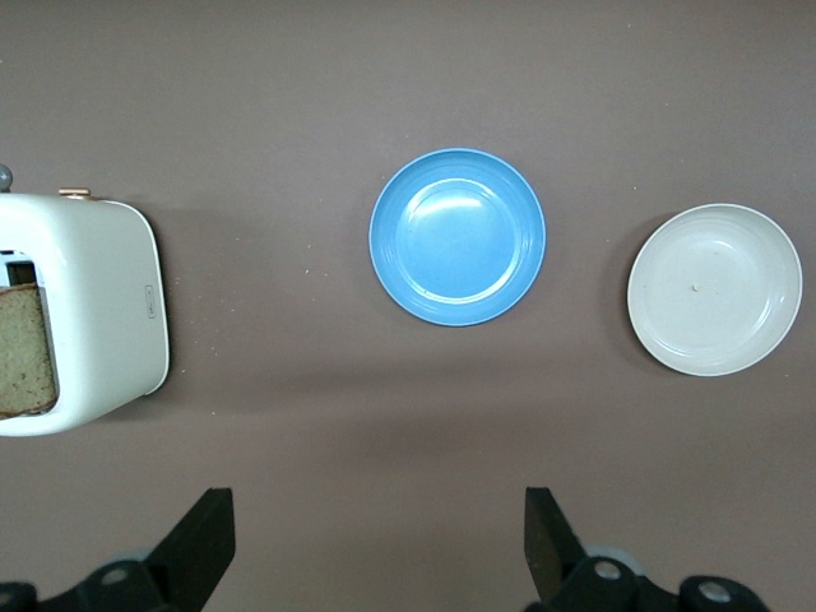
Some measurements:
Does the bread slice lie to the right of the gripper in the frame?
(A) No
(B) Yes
(A)
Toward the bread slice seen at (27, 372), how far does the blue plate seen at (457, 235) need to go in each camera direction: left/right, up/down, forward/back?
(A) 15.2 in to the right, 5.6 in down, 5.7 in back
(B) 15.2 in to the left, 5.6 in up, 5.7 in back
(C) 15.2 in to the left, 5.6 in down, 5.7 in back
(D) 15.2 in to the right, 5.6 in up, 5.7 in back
(C)
